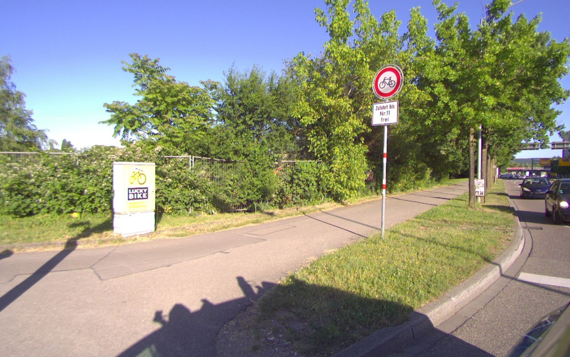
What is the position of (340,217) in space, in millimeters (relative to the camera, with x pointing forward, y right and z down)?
(10060, 1724, 1167)

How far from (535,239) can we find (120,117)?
12.9 m

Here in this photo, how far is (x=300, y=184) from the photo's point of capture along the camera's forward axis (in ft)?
47.3

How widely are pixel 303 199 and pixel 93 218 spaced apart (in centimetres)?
795

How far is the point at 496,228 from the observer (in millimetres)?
8482

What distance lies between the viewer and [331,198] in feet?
45.8

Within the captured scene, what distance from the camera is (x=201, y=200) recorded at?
1048 cm

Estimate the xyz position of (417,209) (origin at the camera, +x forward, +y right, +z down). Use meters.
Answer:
(12.97, 5.23, 1.16)

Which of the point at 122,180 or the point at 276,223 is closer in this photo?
the point at 122,180

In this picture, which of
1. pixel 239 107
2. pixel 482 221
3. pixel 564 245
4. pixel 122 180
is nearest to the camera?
pixel 122 180

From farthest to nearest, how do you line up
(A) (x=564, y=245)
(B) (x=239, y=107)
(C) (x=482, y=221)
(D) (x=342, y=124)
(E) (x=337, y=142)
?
(E) (x=337, y=142) → (D) (x=342, y=124) → (B) (x=239, y=107) → (C) (x=482, y=221) → (A) (x=564, y=245)

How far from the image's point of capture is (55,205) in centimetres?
914

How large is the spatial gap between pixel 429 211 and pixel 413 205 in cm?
272

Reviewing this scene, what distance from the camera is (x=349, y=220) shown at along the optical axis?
9.56 m

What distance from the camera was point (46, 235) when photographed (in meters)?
6.15

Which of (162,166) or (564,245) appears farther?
(162,166)

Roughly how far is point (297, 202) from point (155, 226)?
724 centimetres

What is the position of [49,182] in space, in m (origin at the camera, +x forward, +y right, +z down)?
(9.17, -6.87, 0.11)

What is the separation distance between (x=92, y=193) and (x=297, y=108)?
7.37 meters

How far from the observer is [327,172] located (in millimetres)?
13410

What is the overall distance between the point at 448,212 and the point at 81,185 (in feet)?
38.5

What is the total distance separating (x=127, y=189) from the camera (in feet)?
20.7

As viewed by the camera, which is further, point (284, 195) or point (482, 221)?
point (284, 195)
